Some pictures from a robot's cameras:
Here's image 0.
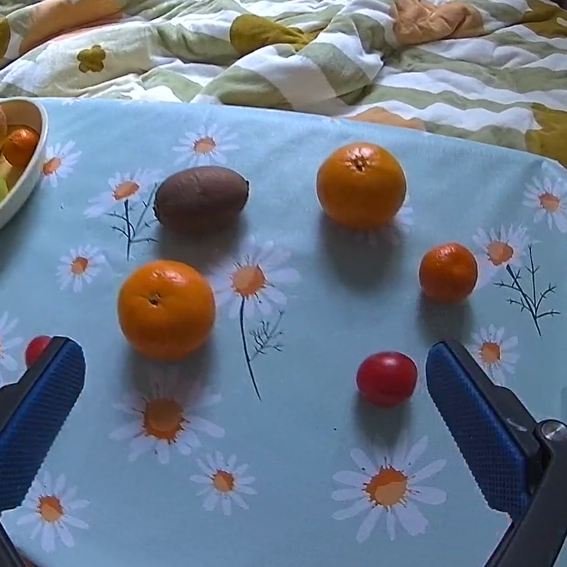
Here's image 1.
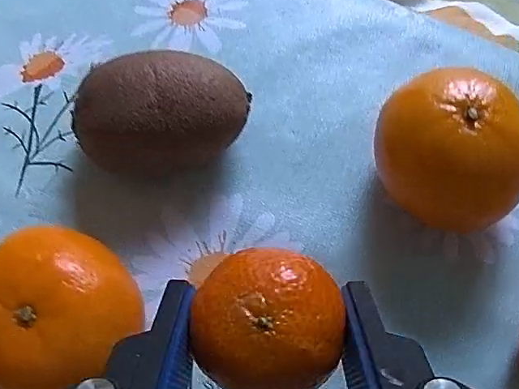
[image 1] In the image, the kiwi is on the left.
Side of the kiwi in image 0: left.
